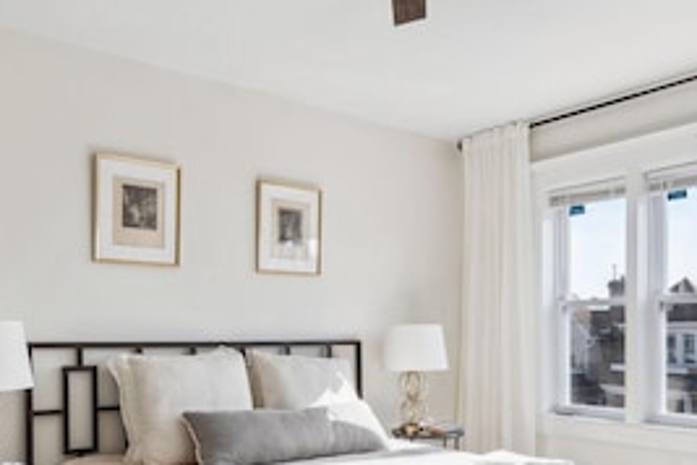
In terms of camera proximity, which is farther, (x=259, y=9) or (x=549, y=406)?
(x=549, y=406)

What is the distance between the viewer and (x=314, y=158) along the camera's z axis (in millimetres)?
4413

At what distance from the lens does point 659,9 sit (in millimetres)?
3188

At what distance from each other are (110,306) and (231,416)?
3.06ft

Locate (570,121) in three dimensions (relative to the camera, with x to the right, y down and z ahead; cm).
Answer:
(139, -66, 453)

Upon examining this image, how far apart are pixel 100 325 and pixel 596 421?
2.85 m

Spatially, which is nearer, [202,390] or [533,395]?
[202,390]

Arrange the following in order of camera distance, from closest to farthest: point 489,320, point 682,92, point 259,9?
point 259,9 → point 682,92 → point 489,320

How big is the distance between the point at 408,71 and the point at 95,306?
2.01 meters

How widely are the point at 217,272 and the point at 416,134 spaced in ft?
5.93

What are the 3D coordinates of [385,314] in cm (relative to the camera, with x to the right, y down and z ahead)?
(24, 56, 462)

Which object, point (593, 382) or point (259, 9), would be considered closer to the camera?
point (259, 9)

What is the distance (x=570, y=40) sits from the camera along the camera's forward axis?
3.51 metres

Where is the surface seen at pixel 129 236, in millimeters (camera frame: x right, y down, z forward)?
(-1091, 42, 3608)

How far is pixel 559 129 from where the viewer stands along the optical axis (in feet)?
15.0

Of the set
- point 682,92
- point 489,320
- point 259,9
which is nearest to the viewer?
point 259,9

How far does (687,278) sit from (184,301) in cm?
281

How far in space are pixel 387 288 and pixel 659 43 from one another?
2096 millimetres

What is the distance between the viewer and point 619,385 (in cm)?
422

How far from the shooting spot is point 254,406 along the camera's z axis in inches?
138

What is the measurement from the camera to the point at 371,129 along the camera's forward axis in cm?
473

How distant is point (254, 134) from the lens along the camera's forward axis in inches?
164

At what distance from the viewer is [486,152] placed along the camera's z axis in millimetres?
4896
